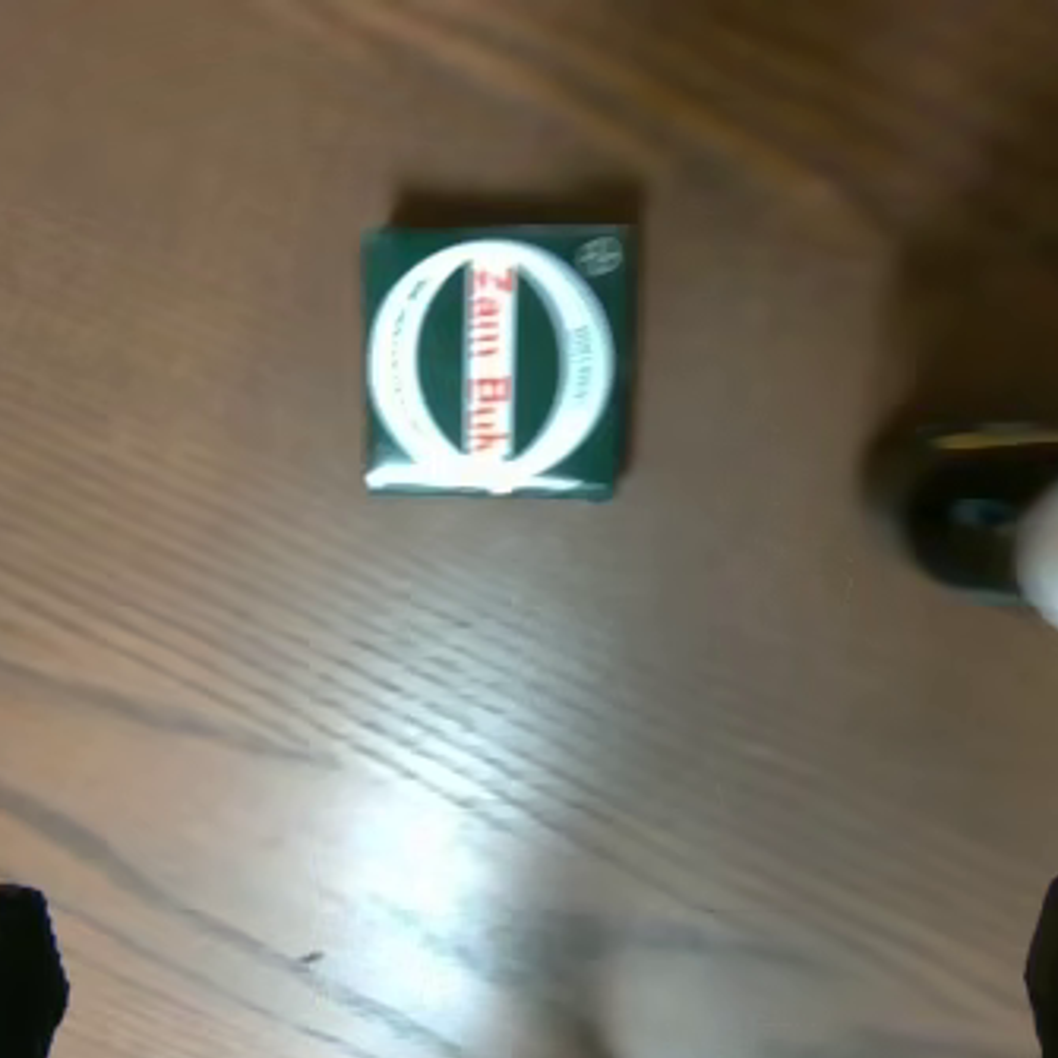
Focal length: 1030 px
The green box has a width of 6.2 centimetres.
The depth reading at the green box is 23.9 centimetres.
